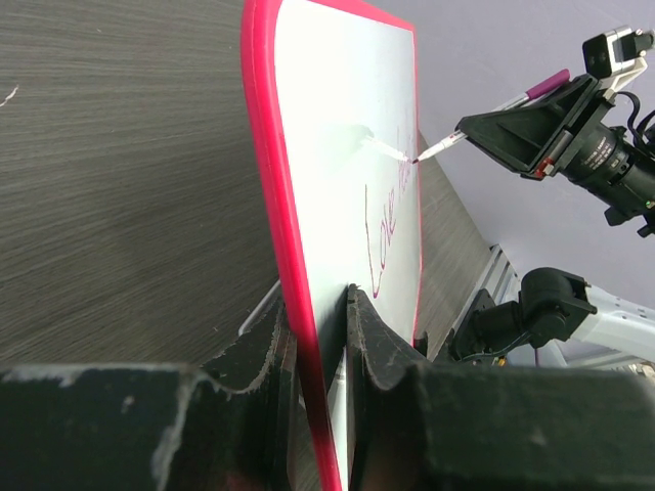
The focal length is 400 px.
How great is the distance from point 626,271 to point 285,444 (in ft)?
2.850

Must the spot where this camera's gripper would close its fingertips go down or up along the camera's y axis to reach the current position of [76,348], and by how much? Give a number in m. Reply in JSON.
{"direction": "down", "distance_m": 0.038}

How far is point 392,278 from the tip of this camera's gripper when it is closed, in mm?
113

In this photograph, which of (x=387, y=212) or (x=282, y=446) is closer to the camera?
(x=282, y=446)

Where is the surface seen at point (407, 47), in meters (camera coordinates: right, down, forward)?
(0.060, -0.151, 0.301)

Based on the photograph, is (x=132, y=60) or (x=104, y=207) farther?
(x=132, y=60)

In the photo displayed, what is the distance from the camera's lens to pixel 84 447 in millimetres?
30

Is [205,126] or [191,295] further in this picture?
[205,126]

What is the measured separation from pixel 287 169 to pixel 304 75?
0.090ft

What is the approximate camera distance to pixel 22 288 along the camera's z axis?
0.705 feet

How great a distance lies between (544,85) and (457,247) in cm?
33.4

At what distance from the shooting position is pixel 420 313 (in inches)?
19.75

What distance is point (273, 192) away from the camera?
9.2 centimetres

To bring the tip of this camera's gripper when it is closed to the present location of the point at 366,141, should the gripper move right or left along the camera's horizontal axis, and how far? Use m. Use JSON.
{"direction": "right", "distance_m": 0.020}

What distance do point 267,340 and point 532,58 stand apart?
798mm

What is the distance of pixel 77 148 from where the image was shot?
0.270 meters

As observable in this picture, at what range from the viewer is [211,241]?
0.318 m

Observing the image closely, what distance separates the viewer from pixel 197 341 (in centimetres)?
27.4

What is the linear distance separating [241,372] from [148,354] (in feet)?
0.670

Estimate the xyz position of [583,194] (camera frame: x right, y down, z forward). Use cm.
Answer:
(46.9, -9.7, 73.0)

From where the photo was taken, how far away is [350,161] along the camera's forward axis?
150 mm

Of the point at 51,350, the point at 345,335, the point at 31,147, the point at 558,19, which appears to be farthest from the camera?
the point at 558,19

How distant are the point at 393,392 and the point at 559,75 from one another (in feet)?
1.488

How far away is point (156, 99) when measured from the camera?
337 millimetres

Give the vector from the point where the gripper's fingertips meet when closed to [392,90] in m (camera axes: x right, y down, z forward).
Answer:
(0.042, -0.113, 0.092)

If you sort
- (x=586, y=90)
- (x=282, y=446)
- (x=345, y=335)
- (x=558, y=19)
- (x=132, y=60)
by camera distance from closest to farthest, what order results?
(x=282, y=446)
(x=345, y=335)
(x=132, y=60)
(x=586, y=90)
(x=558, y=19)

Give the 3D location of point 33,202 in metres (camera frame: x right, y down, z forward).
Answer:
(-0.176, -0.027, 0.237)
